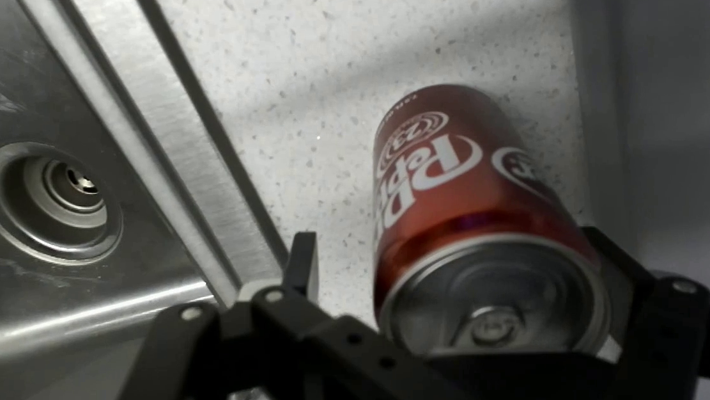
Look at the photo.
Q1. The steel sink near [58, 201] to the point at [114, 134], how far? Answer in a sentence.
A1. The vector from the steel sink near [58, 201] to the point at [114, 134] has a length of 269mm.

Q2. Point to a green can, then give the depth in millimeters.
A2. This photo doesn't show any green can.

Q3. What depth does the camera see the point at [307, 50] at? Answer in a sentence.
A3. The point at [307, 50] lies at roughly 181mm from the camera.

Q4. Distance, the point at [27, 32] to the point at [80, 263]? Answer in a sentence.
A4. The actual distance between the point at [27, 32] and the point at [80, 263] is close to 200mm.

